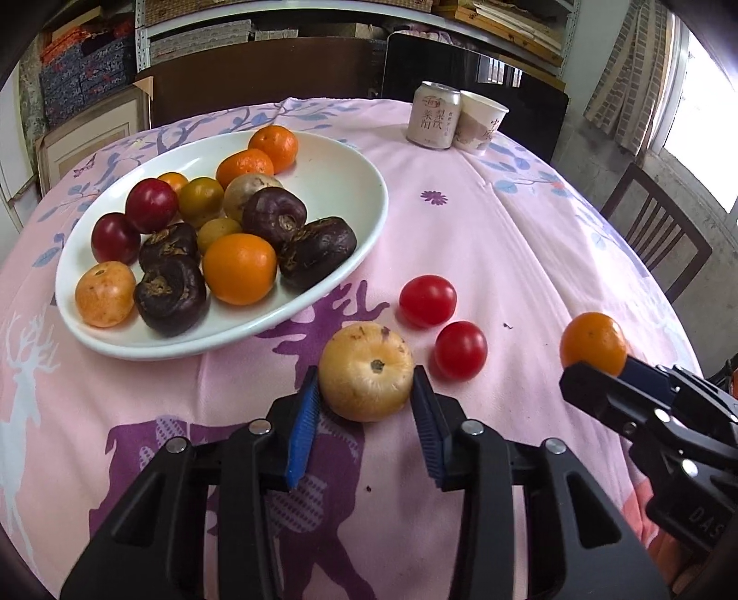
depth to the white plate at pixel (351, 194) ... 200 mm.
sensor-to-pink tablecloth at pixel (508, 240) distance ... 223 mm.
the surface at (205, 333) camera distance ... 127 mm.
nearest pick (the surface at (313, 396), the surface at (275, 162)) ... The surface at (313, 396).
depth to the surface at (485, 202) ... 258 mm.
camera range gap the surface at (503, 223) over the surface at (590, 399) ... 158 mm.
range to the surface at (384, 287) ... 173 mm.
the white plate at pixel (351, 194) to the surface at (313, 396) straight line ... 151 mm.
